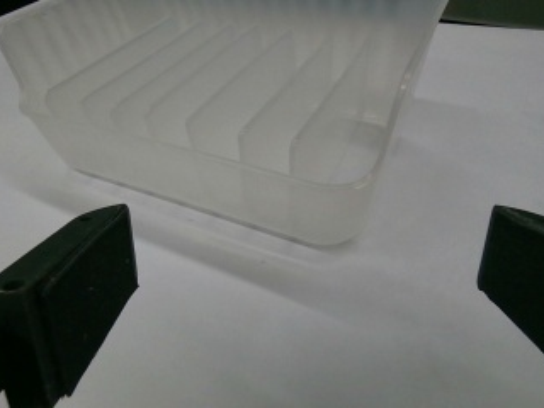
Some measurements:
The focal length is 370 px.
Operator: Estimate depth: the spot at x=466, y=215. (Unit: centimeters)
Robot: about 20.6 cm
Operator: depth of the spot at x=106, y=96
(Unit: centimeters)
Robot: about 20.9 cm
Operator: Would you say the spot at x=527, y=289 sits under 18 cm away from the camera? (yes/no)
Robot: yes
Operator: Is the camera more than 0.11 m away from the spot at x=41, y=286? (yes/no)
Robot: no
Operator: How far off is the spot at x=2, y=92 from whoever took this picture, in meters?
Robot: about 0.353 m
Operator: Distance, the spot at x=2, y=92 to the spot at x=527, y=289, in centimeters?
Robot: about 43.5 cm
